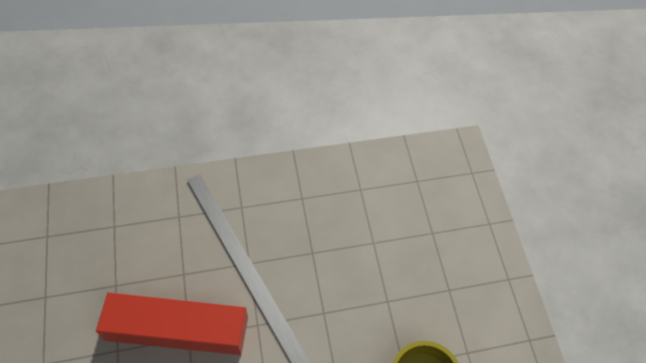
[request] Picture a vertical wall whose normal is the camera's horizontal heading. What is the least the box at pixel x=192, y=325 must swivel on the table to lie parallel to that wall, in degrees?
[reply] Roughly 7 degrees.
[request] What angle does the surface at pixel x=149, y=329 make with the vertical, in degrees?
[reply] Roughly 90 degrees.
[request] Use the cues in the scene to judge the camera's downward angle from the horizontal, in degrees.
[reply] Roughly 60 degrees.
